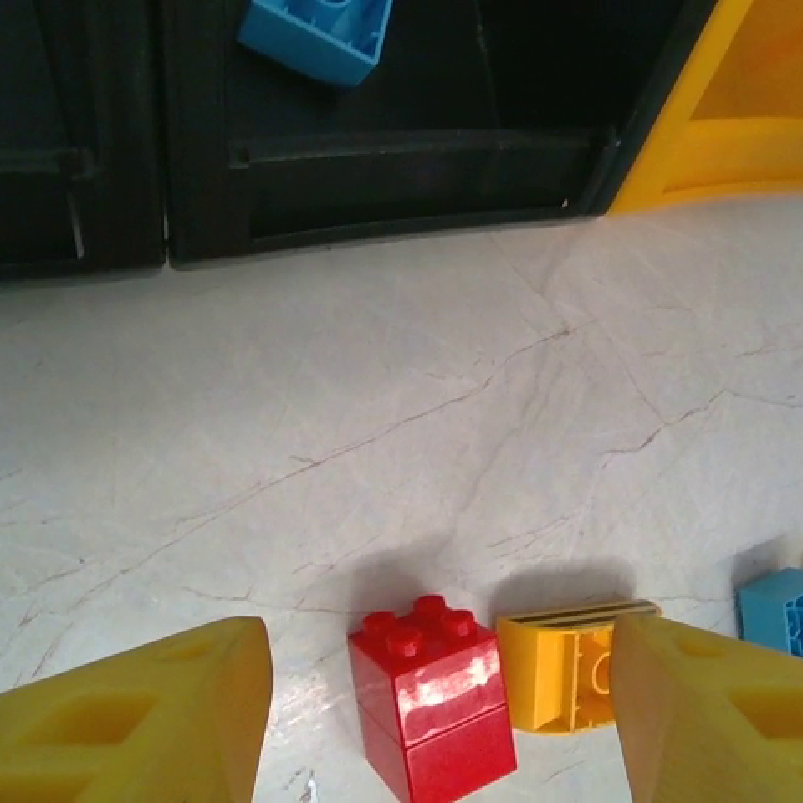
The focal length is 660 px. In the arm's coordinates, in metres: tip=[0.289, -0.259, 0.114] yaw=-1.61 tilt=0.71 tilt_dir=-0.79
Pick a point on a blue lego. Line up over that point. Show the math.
Blue lego: pixel (330, 40)
Going straight down, the gripper lands at: (260, 550)
Offset right in the picture ≈ 0.007 m
Offset up in the picture ≈ 0.122 m
Picture right, in the arm's axes = (cos(yaw), sin(yaw)) = (cos(-1.61), sin(-1.61)) = (-0.039, -0.999)
Picture up, in the arm's axes = (-sin(yaw), cos(yaw)) = (0.999, -0.039)
Move = offset right × picture right + offset up × picture up = 0.007 × (-0.039, -0.999) + 0.122 × (0.999, -0.039) = (0.122, -0.012) m
Goal = tip + move = (0.289, -0.259) + (0.122, -0.012) = (0.411, -0.271) m
Length of the move = √(0.122² + (-0.012)²) = 0.123 m
Lined up to begin with (within 0.02 m)? 0.123 ≥ 0.02, so no
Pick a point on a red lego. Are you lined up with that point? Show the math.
Red lego: pixel (434, 715)
Going straight down, the gripper lands at: (260, 550)
Offset right in the picture ≈ 0.035 m
Offset up in the picture ≈ -0.040 m
Picture right, in the arm's axes = (cos(yaw), sin(yaw)) = (cos(-1.61), sin(-1.61)) = (-0.039, -0.999)
Picture up, in the arm's axes = (-sin(yaw), cos(yaw)) = (0.999, -0.039)
Move = offset right × picture right + offset up × picture up = 0.035 × (-0.039, -0.999) + (-0.040) × (0.999, -0.039) = (-0.041, -0.033) m
Goal = tip + move = (0.289, -0.259) + (-0.041, -0.033) = (0.248, -0.292) m
Length of the move = √((-0.041)² + (-0.033)²) = 0.053 m
Lined up (within 0.02 m)? 0.053 ≥ 0.02, so no
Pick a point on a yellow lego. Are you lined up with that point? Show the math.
Yellow lego: pixel (552, 651)
Going straight down, the gripper lands at: (260, 550)
Offset right in the picture ≈ 0.081 m
Offset up in the picture ≈ -0.036 m
Picture right, in the arm's axes = (cos(yaw), sin(yaw)) = (cos(-1.61), sin(-1.61)) = (-0.039, -0.999)
Picture up, in the arm's axes = (-sin(yaw), cos(yaw)) = (0.999, -0.039)
Move = offset right × picture right + offset up × picture up = 0.081 × (-0.039, -0.999) + (-0.036) × (0.999, -0.039) = (-0.039, -0.080) m
Goal = tip + move = (0.289, -0.259) + (-0.039, -0.080) = (0.250, -0.339) m
Length of the move = √((-0.039)² + (-0.080)²) = 0.089 m
Lined up (within 0.02 m)? 0.089 ≥ 0.02, so no
